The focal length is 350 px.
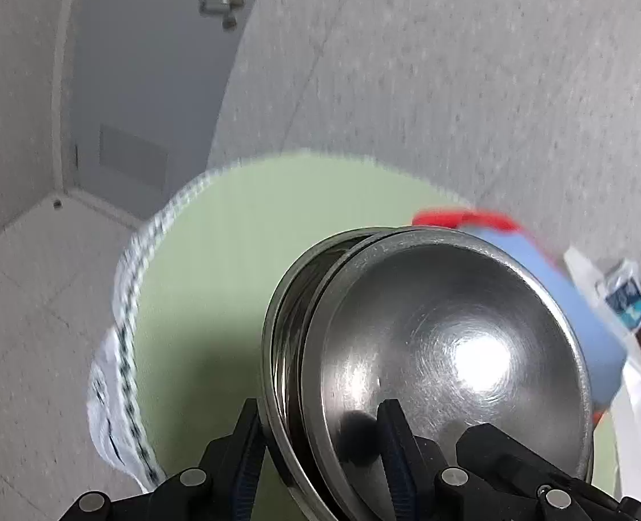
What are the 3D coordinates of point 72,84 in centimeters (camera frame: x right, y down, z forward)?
(-91.1, -71.3, 104.2)

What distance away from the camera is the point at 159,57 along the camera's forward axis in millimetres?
924

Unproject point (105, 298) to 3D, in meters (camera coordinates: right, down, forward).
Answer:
(-0.806, 0.110, 1.215)

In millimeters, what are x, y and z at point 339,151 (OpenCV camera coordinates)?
(49, -293, 962)

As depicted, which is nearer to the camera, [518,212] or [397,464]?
[397,464]

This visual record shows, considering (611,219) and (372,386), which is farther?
(611,219)

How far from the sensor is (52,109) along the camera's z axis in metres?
1.096

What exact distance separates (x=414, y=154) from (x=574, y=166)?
0.424 meters

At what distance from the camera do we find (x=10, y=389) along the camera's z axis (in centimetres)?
82.7

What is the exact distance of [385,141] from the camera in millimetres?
908

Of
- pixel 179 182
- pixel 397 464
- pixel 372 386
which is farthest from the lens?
pixel 179 182

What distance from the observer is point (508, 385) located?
144mm

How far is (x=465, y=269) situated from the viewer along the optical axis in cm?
15.3

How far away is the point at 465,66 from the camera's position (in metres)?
0.731

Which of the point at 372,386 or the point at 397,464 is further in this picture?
the point at 372,386

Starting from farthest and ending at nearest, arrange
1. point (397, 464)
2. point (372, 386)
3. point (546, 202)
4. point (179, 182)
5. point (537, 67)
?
1. point (179, 182)
2. point (546, 202)
3. point (537, 67)
4. point (372, 386)
5. point (397, 464)

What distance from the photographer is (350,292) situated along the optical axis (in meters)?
0.132

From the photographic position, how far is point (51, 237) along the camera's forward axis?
130.6 centimetres

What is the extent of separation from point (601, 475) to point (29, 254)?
184.8 centimetres

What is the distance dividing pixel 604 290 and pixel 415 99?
78.7 cm

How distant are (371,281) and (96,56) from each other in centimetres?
135.3

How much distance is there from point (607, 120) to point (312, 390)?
0.977 meters

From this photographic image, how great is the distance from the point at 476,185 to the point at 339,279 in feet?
2.898
